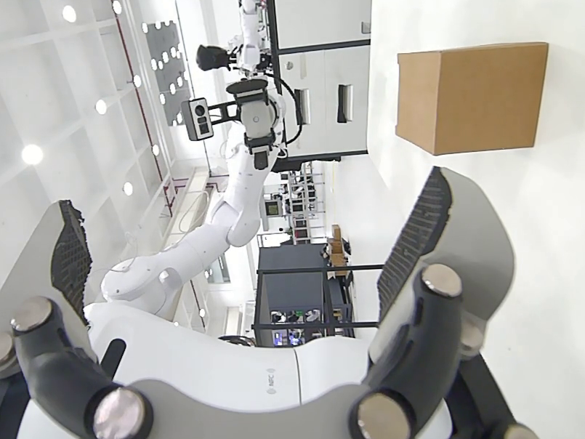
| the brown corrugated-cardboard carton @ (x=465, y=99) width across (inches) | 4.4 |
